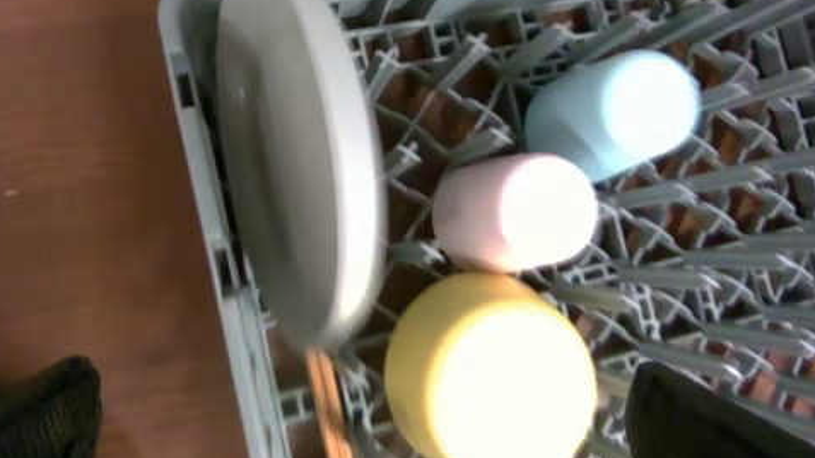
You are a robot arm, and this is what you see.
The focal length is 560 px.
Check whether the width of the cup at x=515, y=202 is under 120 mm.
Yep.

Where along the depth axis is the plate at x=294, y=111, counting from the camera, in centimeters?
Roughly 21.6 cm.

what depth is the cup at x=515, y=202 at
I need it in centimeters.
Roughly 28.7 cm.

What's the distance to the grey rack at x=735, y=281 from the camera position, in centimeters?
Roughly 39.6 cm.

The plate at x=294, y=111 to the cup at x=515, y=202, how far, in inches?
Roughly 5.2 in.

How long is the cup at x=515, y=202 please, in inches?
Roughly 3.8 in.

